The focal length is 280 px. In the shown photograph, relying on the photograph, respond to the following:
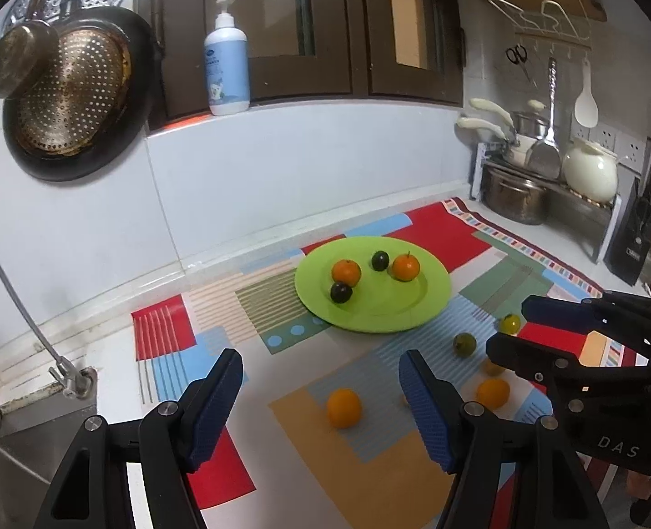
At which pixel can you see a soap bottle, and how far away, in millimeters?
(227, 59), 281 millimeters

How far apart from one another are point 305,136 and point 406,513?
0.472 m

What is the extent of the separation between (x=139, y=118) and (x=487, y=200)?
0.767m

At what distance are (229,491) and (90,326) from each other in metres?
0.325

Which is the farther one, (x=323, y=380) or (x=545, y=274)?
(x=545, y=274)

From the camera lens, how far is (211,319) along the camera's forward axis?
1.151 ft

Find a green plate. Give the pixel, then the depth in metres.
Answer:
(408,312), 0.334 metres

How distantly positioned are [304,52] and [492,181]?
0.526m

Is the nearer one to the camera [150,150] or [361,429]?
[361,429]

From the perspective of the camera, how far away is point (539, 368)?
9.5cm

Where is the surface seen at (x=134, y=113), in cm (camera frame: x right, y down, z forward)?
(-21.5, -17.7, 23.0)

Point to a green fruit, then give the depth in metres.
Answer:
[464,345], 0.269 metres

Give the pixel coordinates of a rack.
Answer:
(554,187)

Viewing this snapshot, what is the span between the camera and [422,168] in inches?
22.21

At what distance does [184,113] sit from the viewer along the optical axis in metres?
0.335

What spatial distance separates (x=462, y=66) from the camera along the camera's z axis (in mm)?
562

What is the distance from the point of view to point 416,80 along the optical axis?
1.710ft

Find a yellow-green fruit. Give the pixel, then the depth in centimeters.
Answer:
(509, 323), 28.7 centimeters

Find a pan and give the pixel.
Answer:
[74,96]

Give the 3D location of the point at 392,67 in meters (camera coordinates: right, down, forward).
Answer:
(0.144, -0.422, 0.474)

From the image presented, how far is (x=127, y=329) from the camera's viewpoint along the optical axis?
1.089 ft

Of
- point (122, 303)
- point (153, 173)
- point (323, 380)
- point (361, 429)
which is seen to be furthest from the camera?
point (122, 303)

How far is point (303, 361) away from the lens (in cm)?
29.2
